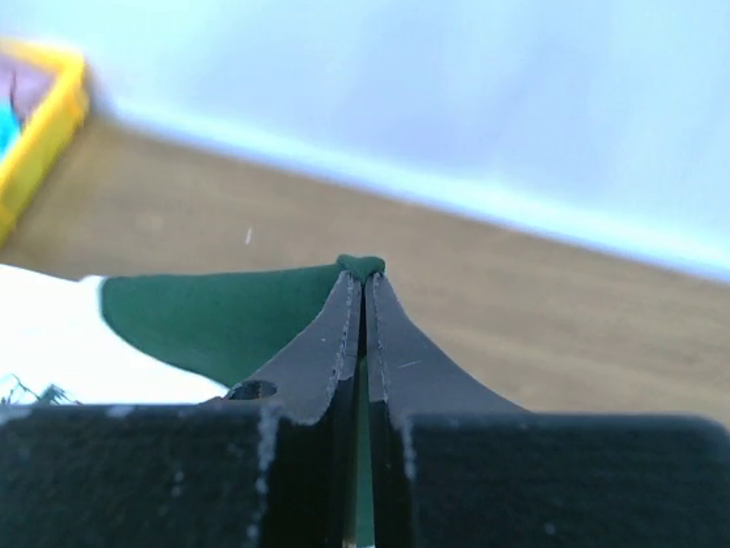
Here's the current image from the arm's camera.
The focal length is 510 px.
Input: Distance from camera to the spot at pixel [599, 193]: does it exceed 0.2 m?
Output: yes
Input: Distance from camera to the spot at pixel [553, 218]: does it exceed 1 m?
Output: no
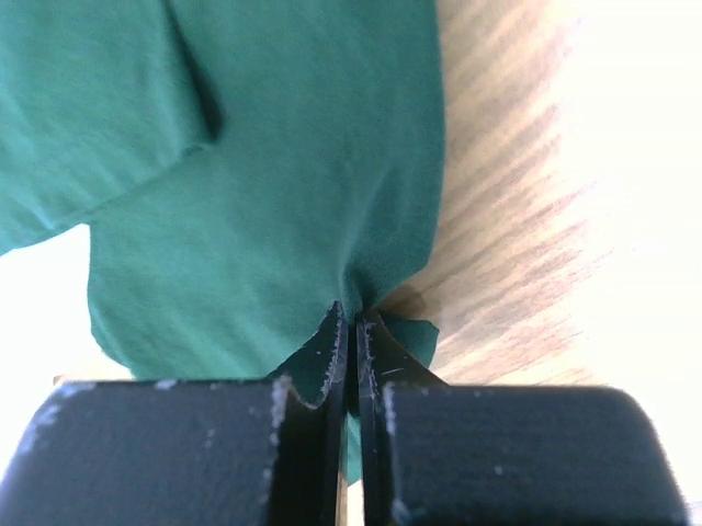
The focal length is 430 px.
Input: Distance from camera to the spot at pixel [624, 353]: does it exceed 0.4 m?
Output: no
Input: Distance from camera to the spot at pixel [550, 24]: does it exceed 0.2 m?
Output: no
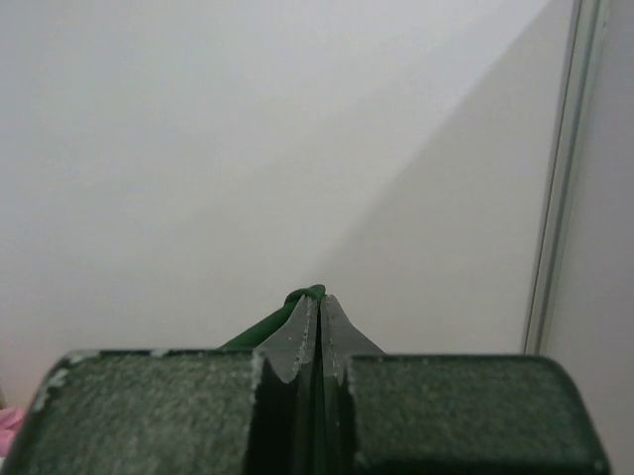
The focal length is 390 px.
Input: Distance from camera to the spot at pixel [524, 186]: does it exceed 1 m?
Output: no
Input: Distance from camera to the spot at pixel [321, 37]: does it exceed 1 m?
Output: no
